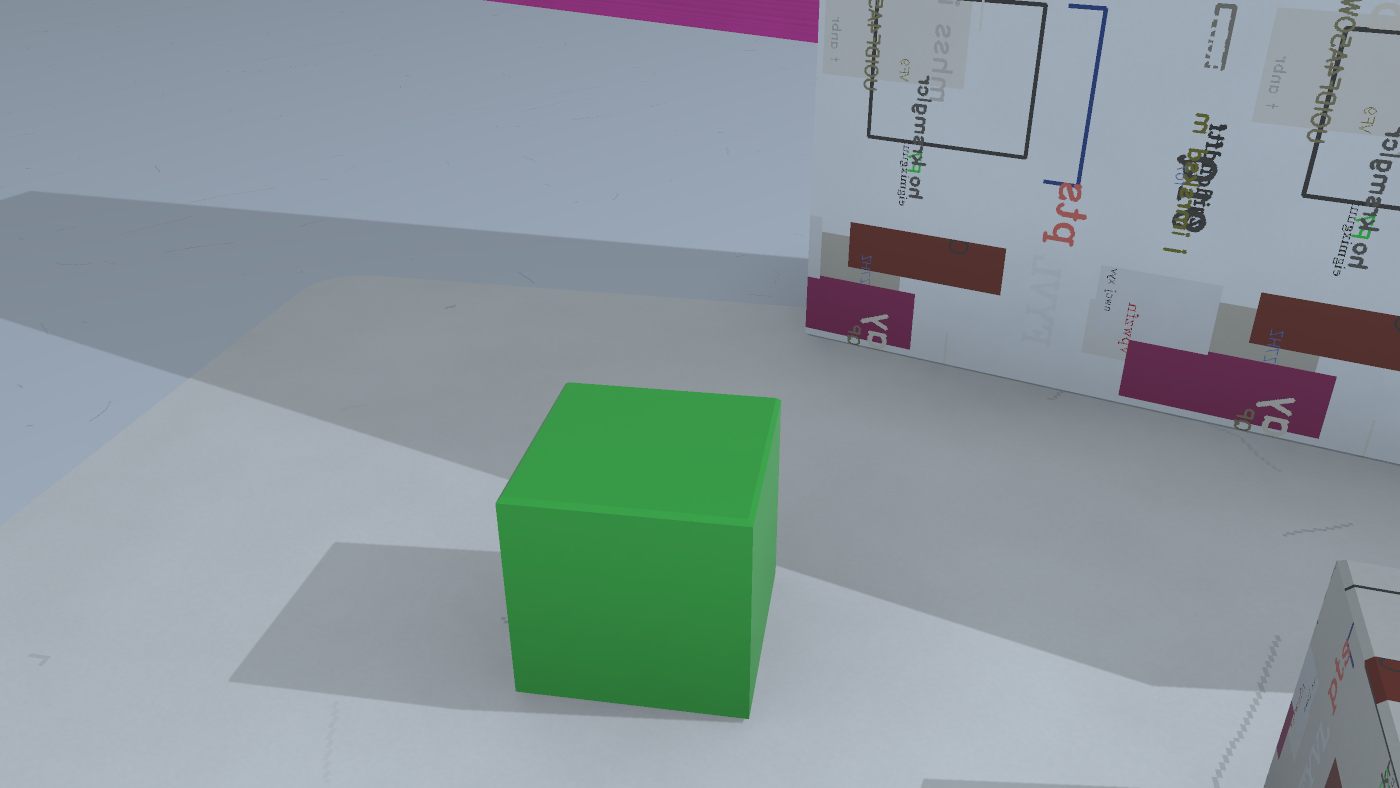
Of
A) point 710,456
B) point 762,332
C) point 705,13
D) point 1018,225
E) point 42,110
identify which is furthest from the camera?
point 705,13

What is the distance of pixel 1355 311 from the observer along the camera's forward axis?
0.719 ft

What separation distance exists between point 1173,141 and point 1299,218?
1.09 inches

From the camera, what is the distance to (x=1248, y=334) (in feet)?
0.76

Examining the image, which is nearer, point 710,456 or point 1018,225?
point 710,456

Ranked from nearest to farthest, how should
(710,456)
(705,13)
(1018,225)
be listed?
(710,456), (1018,225), (705,13)

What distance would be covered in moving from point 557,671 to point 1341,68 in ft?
0.57

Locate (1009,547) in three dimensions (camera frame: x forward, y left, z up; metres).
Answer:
(0.204, -0.056, -0.028)

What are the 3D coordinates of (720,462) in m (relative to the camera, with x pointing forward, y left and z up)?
(0.163, -0.003, -0.010)

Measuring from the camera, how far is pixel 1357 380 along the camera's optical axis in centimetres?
22.4

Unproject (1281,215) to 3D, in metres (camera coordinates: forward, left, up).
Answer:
(0.218, -0.112, 0.034)

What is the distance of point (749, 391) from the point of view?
10.13 inches

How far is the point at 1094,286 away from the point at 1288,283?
3.7cm

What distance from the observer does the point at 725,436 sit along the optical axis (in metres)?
0.17

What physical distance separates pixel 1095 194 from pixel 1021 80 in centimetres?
2.8

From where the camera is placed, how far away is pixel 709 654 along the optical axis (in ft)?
0.53

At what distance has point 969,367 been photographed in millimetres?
264

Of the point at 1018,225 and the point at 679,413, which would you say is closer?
the point at 679,413

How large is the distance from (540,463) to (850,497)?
0.253 ft

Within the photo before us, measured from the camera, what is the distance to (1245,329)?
23.0 centimetres

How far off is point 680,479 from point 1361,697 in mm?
85

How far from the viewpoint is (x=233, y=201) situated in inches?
14.87

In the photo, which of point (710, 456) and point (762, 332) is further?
point (762, 332)
